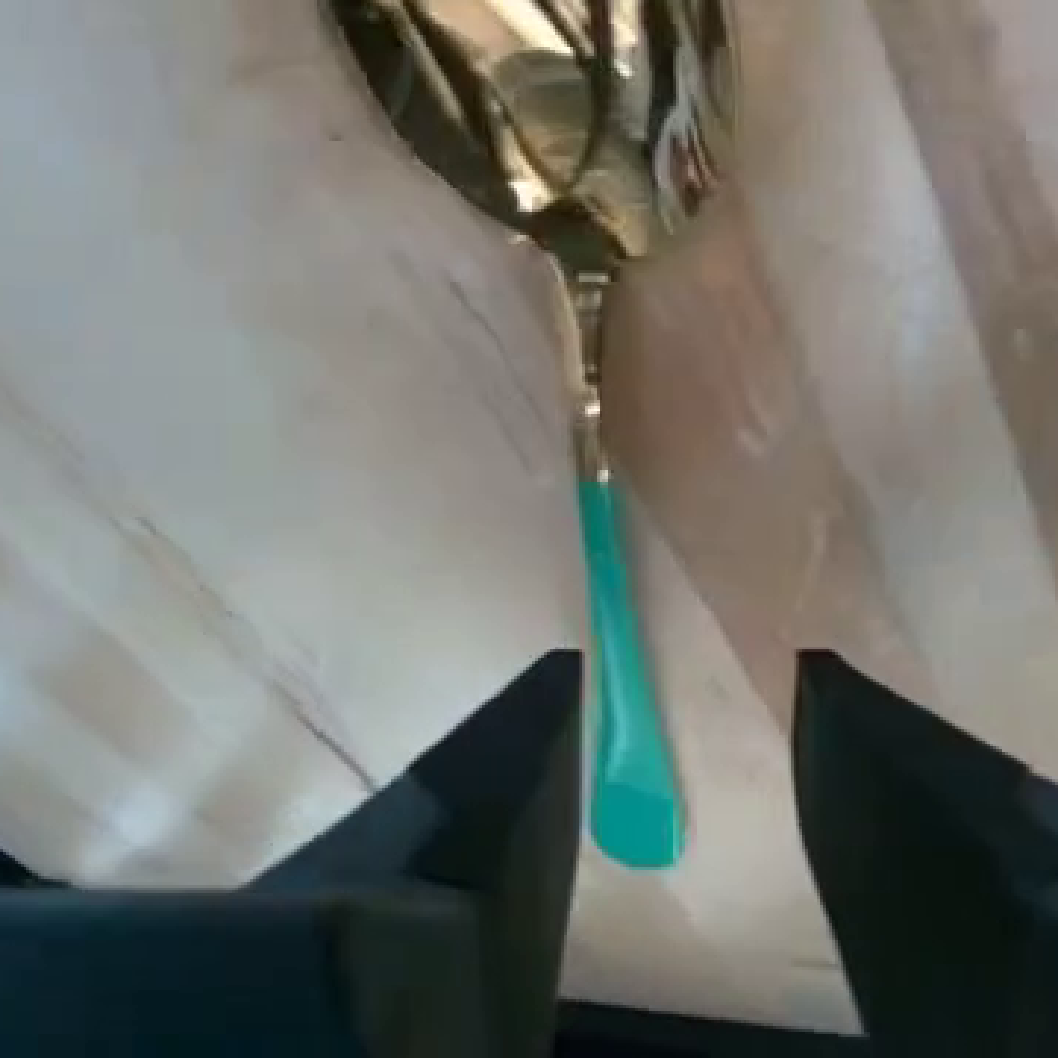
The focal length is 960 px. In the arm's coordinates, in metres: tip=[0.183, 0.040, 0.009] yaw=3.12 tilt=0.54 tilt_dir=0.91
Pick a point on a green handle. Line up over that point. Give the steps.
Green handle: at (609, 662)
Spot straight below the gripper: (737, 568)
Error right in the picture ≈ -0.016 m
Error up in the picture ≈ -0.021 m
Picture right, in the arm's axes = (cos(yaw), sin(yaw)) = (cos(3.12), sin(3.12)) = (-1.000, 0.022)
Picture up, in the arm's axes = (-sin(yaw), cos(yaw)) = (-0.022, -1.000)
Move = error right × picture right + error up × picture up = -0.016 × (-1.000, 0.022) + (-0.021) × (-0.022, -1.000) = (0.016, 0.021) m
New position = tip + move = (0.183, 0.040) + (0.016, 0.021) = (0.199, 0.061) m
Length of the move = √(0.016² + 0.021²) = 0.026 m
Lined up before moving (within 0.02 m)? 0.026 ≥ 0.02, so no
